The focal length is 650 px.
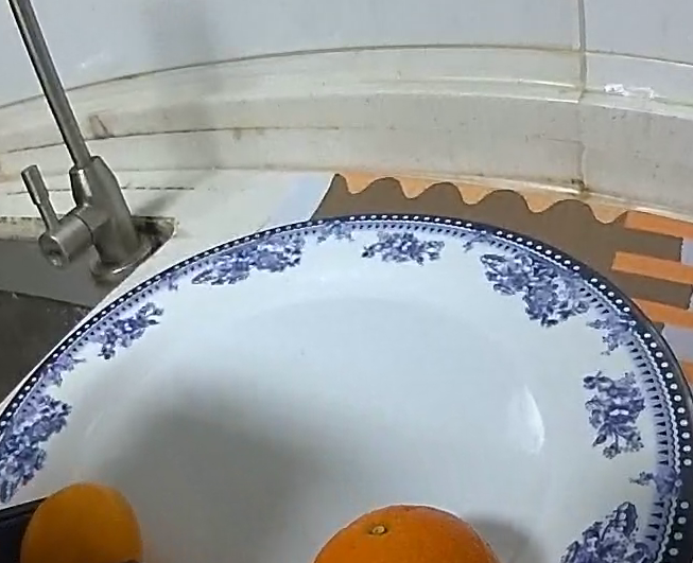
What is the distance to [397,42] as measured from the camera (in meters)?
0.30

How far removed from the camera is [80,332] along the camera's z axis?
0.790 feet

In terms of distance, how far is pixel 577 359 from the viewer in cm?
17.8

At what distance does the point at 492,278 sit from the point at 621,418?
0.07m

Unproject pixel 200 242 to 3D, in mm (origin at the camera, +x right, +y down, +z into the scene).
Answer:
(-70, -20, 310)

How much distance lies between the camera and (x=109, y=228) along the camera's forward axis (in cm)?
32.6

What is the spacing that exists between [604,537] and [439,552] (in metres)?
0.05

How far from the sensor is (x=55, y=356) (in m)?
0.23

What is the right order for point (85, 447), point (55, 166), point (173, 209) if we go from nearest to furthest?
1. point (85, 447)
2. point (173, 209)
3. point (55, 166)

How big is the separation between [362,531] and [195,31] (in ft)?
1.05

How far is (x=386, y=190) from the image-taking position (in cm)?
29.1

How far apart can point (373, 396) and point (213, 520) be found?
5.9 cm

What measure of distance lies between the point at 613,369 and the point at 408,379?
0.201 ft

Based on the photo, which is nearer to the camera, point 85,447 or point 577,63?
point 85,447

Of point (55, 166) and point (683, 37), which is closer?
point (683, 37)

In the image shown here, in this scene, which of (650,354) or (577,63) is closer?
(650,354)

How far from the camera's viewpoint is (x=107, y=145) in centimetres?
42.3

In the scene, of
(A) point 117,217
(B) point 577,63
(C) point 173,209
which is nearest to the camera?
(B) point 577,63

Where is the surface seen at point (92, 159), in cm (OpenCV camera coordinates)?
(-12.9, -6.7, 31.6)

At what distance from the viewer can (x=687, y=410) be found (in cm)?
14.9

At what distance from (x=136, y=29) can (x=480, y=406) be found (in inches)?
12.68

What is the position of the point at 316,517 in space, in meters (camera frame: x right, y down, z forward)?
(-0.008, 0.060, 0.160)

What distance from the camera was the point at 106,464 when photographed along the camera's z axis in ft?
0.63
